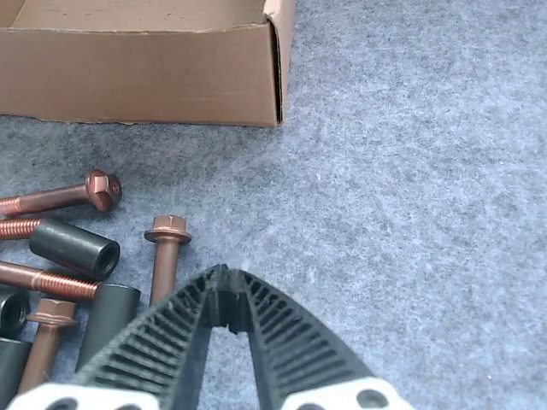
What is the depth value of the sleeve at pixel <110, 319> (cm)?

15.1 cm

Please tell me the depth of the spot at <55, 183> as seen from the camera. (in cm)

19.8 cm

Is the spot at <26, 281> farther from the camera than the spot at <359, 160>, or is it the other way around?

the spot at <359, 160>

depth of the upright-lying bolt at pixel <166, 257>
(in cm)

16.5 cm

Work out whether the spot at <278, 322> or the spot at <14, 69> is the more distant one.

the spot at <14, 69>

What depth does the camera see the spot at <406, 376> at (cm)?

14.9 cm

